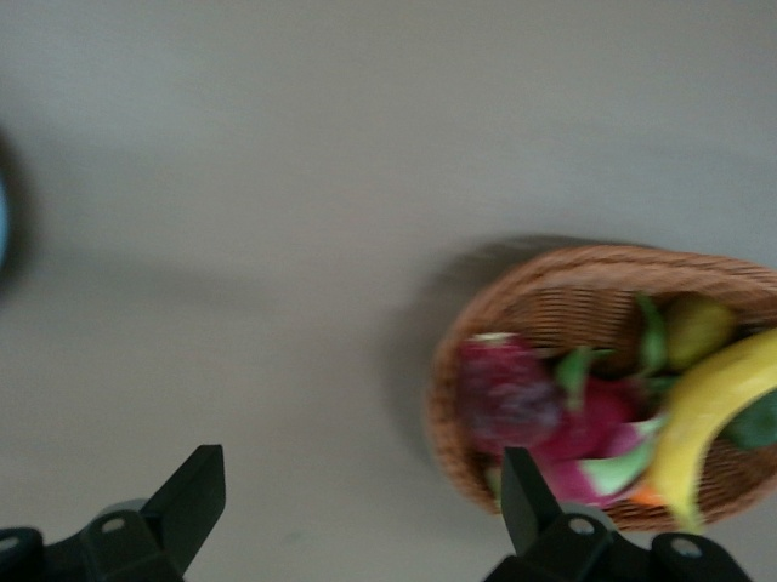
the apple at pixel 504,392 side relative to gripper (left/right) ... Right
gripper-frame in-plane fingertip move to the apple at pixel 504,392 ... Right by 8.9 centimeters; down by 2.0 centimeters
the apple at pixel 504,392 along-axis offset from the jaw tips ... 16.6 centimeters
